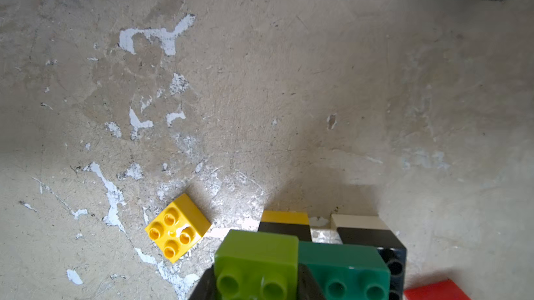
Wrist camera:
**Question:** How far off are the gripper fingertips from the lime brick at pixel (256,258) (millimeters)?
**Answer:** Approx. 20 millimeters.

